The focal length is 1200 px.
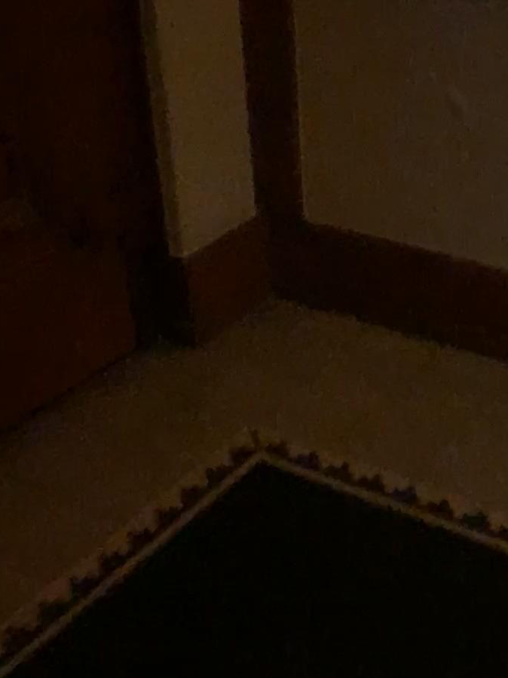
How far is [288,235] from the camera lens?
3050 mm

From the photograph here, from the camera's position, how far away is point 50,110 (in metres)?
2.51

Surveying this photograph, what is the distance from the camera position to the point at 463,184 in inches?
106

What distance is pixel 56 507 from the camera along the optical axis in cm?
242

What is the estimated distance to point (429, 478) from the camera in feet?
7.95

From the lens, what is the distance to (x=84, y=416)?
8.93 feet

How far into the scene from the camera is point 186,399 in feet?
9.05

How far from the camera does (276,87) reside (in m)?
2.90

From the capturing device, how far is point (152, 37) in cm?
261

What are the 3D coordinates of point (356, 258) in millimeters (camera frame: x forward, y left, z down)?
(2963, -253, -200)
